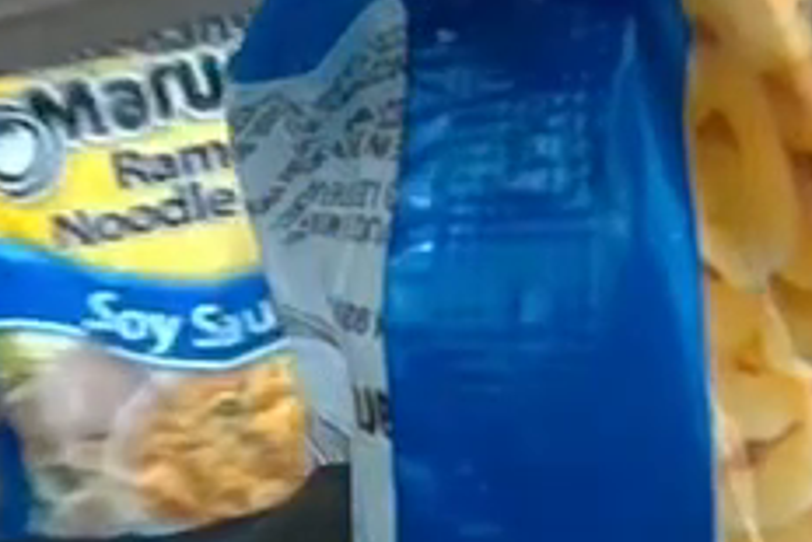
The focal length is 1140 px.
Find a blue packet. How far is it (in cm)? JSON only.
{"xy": [603, 344], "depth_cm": 5.9}
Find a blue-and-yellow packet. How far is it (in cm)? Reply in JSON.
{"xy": [113, 309], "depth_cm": 25.3}
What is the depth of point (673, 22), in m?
0.062
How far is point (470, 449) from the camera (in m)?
0.061
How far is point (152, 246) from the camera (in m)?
0.247
